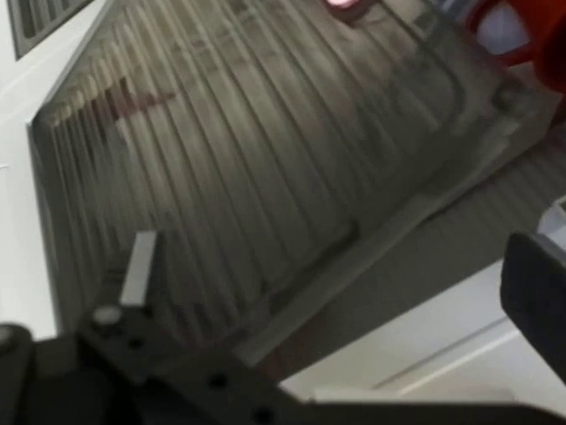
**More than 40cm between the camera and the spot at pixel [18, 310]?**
Nope.

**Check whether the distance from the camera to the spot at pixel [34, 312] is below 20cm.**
Nope.

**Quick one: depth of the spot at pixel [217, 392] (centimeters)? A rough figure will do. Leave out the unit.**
9

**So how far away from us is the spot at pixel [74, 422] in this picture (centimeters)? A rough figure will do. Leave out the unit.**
11

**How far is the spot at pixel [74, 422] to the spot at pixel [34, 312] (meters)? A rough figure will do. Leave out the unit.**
0.19

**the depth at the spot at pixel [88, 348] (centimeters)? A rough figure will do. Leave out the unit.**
11

